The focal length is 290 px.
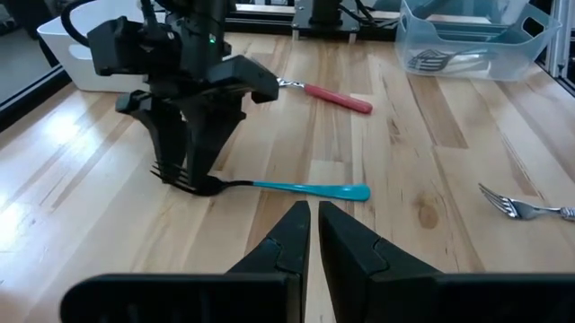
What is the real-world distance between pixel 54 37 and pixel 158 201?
0.874 feet

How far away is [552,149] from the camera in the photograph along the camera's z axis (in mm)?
325

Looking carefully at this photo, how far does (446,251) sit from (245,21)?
0.536m

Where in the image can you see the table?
(274, 220)

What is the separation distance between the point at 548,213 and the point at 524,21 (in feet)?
1.270

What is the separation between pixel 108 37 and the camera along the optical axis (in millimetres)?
207

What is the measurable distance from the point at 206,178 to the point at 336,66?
30.0cm

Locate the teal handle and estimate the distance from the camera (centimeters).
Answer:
(309, 187), 27.3 centimeters

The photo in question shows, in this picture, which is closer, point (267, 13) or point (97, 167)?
point (97, 167)

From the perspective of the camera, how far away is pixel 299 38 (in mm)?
550

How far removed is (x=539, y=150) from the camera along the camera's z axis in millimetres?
325

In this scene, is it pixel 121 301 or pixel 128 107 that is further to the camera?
pixel 128 107

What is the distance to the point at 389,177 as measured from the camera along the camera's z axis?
29.1 cm

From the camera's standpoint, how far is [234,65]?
203 mm

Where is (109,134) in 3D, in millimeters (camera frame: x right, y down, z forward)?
(-210, -36, 335)

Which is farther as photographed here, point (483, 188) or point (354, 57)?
point (354, 57)

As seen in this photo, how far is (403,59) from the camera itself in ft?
1.523

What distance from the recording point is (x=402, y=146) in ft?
1.068

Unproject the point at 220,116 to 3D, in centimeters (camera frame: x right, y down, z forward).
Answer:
(-5.9, -4.1, 24.8)
